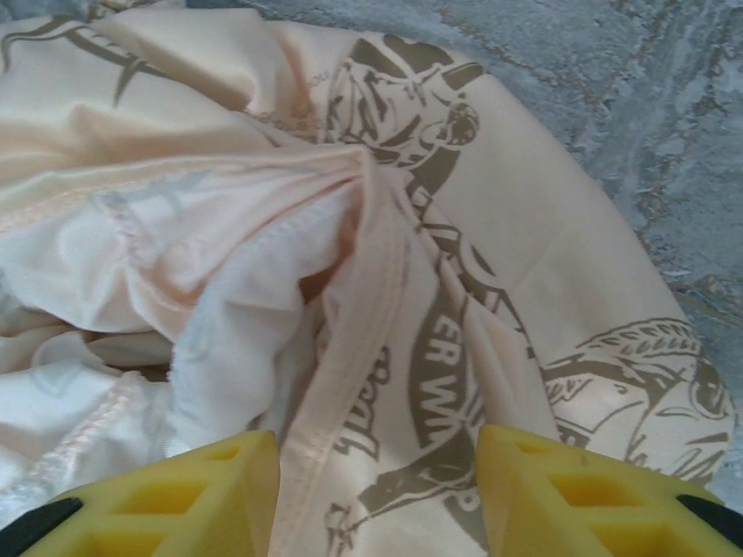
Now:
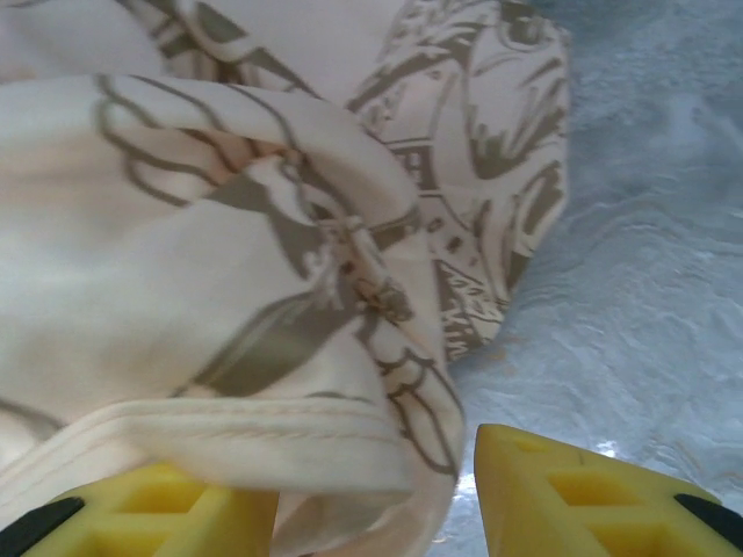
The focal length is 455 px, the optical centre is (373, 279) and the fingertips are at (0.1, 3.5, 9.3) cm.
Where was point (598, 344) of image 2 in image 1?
out of view
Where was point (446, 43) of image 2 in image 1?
[644, 375]
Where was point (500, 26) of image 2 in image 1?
[693, 384]
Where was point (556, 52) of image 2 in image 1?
[727, 428]
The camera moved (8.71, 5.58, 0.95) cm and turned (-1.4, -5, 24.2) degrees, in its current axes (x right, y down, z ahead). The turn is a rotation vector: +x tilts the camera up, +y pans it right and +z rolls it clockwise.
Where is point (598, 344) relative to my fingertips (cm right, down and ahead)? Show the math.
Same point in image 1: out of view, so can't triangulate
Depth ≈ 15.4 cm
Right of the camera = (x - centre x) × depth / focal length = (598 - 373) × 15.4 / 455 = 7.6 cm
Down from the camera = (y - centre y) × depth / focal length = (344 - 279) × 15.4 / 455 = 2.2 cm
Offset = (right, down, depth) - fingertips = (7.6, 2.2, 15.4) - (0.1, 3.5, 9.3) = (7.5, -1.3, 6.1) cm
Is that point where the fingertips would close? no
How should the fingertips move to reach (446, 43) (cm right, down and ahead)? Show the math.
Same point in image 1: (644, 375)
Lens distortion: small
Without the rotation = (644, 375) rotated by (1.4, 5, -24.2) degrees = (714, 234)
Shift in x = 714 - 446 = 268 px
Pixels from centre = 714 - 373 = 341 px
Depth = (focal length × move right - pixels from centre × move ahead) / shift = (455 × 8.71 - 341 × 0.95) / 268 = (3963.05 - 323.95) / 268 = 3639.1 / 268 = 13.6 cm
Right of the camera = (x - centre x) × depth / focal length = (446 - 373) × 13.6 / 455 = 2.2 cm
Down from the camera = (y - centre y) × depth / focal length = (43 - 279) × 13.6 / 455 = -7.1 cm
Offset = (right, down, depth) - fingertips = (2.2, -7.1, 13.6) - (0.1, 3.5, 9.3) = (2.1, -10.6, 4.3) cm
Is that point where the fingertips would close? no
